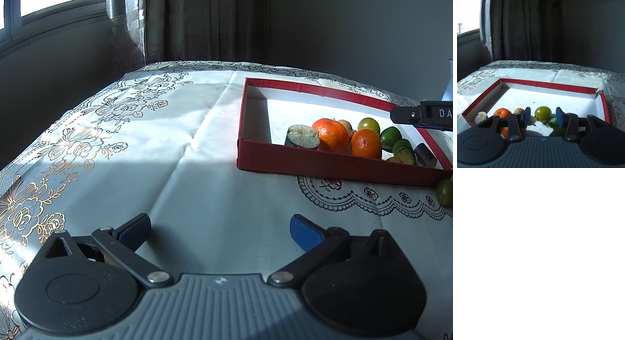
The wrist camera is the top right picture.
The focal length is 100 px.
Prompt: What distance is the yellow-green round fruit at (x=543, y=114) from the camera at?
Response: about 18.8 cm

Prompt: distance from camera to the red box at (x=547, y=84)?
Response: about 27.9 cm

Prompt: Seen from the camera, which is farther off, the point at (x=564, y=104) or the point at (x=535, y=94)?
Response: the point at (x=535, y=94)

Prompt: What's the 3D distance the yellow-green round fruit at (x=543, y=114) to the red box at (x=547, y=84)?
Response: about 10.8 cm

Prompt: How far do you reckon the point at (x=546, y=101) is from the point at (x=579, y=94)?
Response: about 9.5 cm

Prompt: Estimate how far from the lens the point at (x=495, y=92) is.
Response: about 29.6 cm

